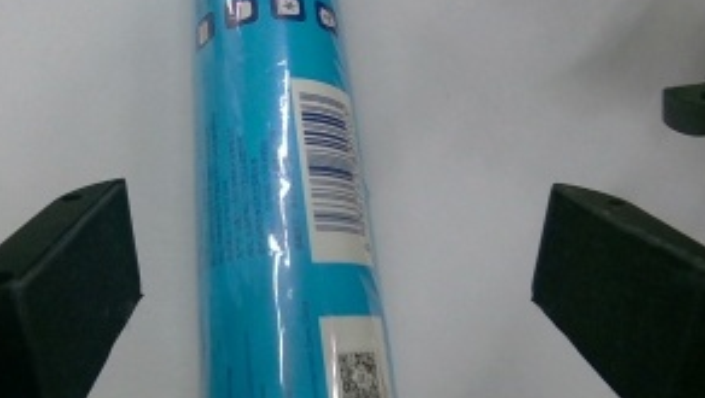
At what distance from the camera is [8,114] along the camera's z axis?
0.208 meters

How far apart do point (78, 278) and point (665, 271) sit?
0.085 m

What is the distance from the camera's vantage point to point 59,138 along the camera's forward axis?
8.18 inches

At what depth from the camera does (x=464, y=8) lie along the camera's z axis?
0.864 feet

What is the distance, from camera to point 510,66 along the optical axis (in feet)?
0.832

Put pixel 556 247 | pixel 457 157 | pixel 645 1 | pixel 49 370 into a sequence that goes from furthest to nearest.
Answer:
1. pixel 645 1
2. pixel 457 157
3. pixel 556 247
4. pixel 49 370

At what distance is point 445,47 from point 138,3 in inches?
5.65

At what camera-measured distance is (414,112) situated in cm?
23.6

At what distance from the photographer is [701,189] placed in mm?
243

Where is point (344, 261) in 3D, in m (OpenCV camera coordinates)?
(-0.003, 0.018, 0.150)

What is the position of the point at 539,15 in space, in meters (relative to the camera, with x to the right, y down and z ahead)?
(0.090, -0.089, 0.269)

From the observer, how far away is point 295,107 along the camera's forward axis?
0.164 metres

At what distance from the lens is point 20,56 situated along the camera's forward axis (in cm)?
21.9

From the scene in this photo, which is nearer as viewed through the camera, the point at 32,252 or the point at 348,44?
the point at 32,252

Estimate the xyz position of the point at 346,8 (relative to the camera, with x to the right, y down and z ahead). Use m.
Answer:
(-0.004, -0.090, 0.253)

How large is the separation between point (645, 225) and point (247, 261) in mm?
98

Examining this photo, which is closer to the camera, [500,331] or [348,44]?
[500,331]

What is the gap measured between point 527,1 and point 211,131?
183 millimetres

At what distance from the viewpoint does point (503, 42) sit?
0.848ft

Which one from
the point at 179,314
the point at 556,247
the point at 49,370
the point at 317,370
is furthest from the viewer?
the point at 179,314

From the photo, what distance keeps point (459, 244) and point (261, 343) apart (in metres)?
0.104

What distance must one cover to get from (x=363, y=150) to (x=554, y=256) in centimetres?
13.2
